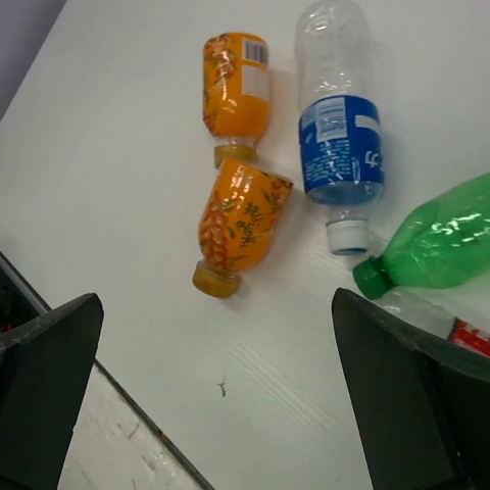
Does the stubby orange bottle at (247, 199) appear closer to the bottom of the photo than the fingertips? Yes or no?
No.
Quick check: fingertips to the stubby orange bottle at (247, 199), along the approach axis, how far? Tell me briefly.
Looks like 0.149 meters.
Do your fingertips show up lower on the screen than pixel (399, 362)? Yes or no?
No.
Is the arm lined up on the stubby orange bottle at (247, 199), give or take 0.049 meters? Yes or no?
No
